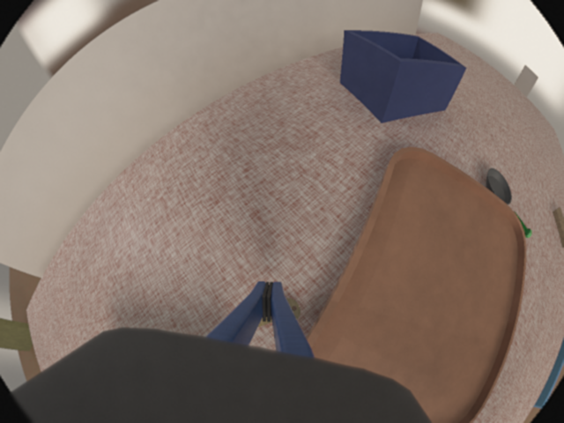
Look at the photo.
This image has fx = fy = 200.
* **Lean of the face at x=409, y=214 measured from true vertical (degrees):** 90
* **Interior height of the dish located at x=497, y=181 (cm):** 1
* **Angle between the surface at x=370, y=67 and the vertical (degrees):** 0
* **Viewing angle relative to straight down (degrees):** 25
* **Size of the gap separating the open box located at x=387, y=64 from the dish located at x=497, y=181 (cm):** 12
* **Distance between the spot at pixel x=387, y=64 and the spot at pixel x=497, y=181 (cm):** 22
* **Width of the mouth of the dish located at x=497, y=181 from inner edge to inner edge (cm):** 5
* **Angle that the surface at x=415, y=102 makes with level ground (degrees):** 90
